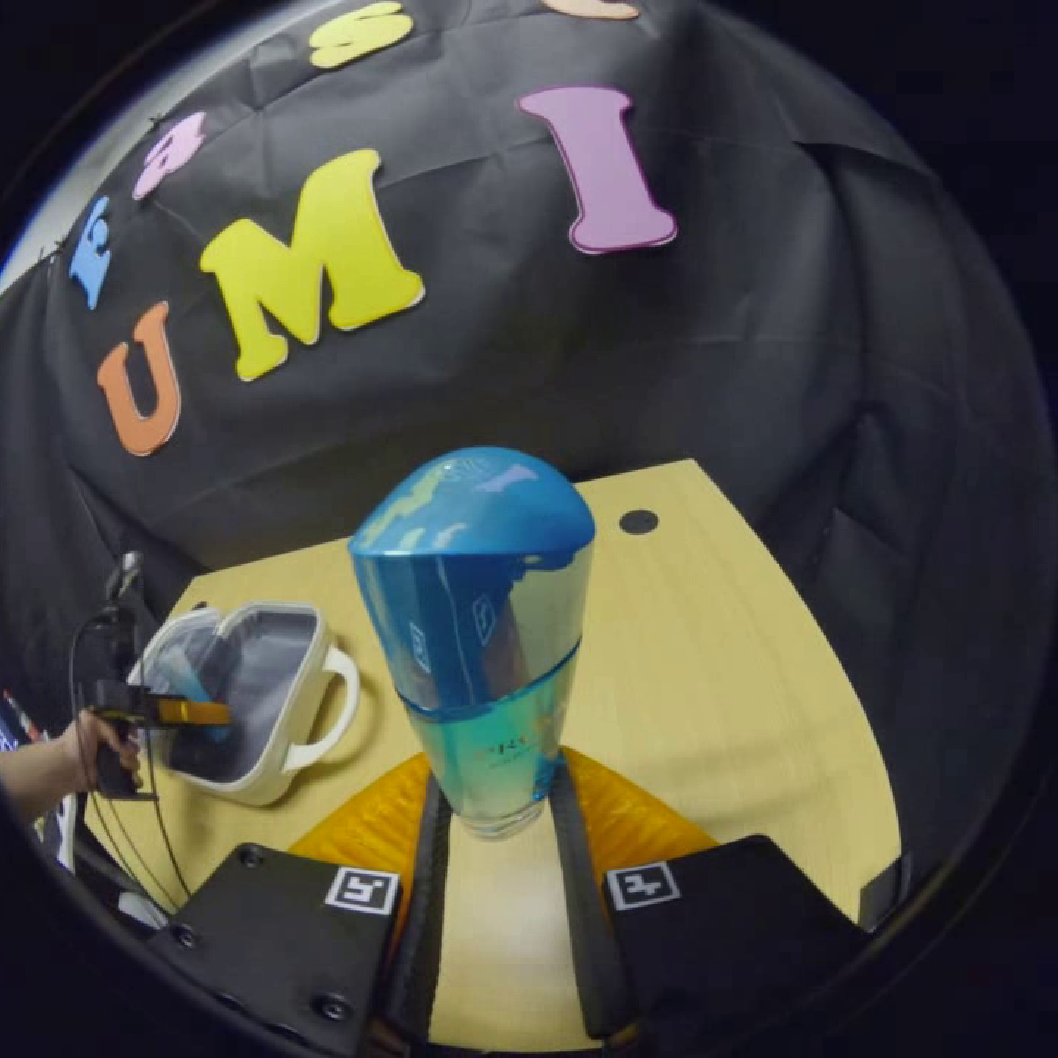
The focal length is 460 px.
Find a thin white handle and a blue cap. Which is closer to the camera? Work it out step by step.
Thin white handle: at (303, 751), depth ≈ 39.6 cm
Blue cap: at (473, 545), depth ≈ 6.2 cm
Compare the depths: 6.2 < 39.6
Closer to the camera: blue cap
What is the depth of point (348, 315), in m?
0.575
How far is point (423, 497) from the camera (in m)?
0.070
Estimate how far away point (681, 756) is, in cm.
33.5
